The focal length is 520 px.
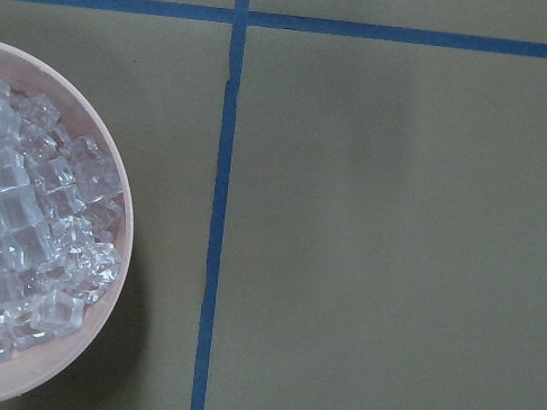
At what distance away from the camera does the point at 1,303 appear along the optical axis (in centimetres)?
30.9

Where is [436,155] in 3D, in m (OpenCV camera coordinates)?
(0.117, -0.035, 0.384)

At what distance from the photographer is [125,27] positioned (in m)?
0.369

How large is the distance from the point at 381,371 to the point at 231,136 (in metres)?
0.203

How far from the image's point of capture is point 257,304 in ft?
1.234

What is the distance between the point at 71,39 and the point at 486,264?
0.340 m

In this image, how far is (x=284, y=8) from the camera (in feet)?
1.237

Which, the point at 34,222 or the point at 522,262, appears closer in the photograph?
the point at 34,222

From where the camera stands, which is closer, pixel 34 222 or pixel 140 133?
pixel 34 222

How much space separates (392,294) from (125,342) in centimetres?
19.8

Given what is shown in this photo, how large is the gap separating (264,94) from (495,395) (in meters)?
0.278

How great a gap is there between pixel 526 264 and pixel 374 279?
11.1 centimetres

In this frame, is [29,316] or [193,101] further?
[193,101]

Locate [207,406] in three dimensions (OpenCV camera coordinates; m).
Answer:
(-0.049, 0.148, 0.374)

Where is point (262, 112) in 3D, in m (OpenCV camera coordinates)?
(-0.008, -0.066, 0.376)

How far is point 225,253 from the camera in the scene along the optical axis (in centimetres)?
37.5

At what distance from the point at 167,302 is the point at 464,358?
221 mm

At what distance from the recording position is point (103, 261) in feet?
1.015

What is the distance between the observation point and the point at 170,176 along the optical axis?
0.372m

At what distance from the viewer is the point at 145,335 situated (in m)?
0.371

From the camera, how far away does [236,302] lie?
1.231 feet
